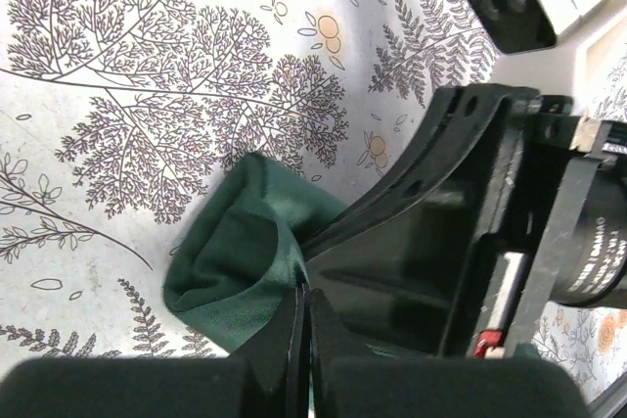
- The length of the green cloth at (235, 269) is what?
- about 7.2 cm
